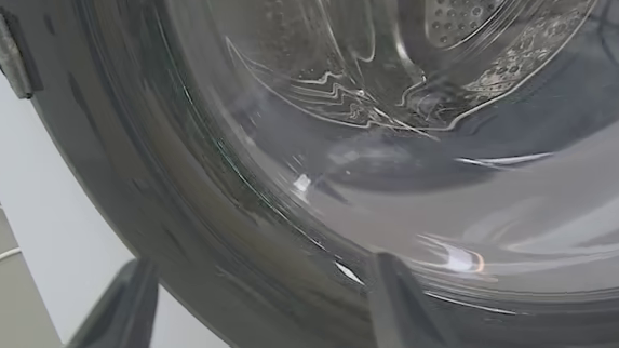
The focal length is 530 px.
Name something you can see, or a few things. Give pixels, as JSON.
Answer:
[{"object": "door", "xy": [203, 219]}, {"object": "metal hinge", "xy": [10, 54]}]

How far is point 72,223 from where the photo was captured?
0.375 m

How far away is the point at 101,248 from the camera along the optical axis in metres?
0.387

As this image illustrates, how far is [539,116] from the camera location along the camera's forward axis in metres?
0.388

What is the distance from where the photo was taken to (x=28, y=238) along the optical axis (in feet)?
1.258
